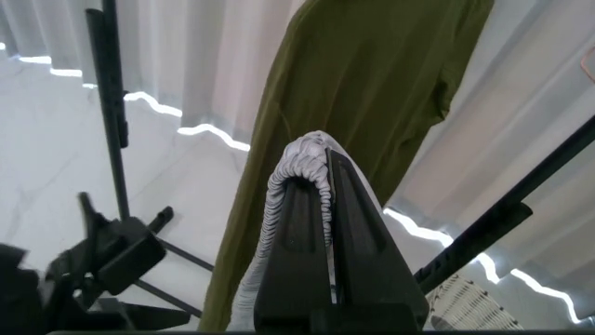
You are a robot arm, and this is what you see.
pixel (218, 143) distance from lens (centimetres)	144.5
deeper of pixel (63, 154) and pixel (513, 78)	pixel (63, 154)
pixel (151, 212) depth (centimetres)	107.2
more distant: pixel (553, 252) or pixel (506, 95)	pixel (553, 252)
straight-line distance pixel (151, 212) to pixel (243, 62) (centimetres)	67.8
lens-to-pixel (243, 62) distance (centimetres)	122.7
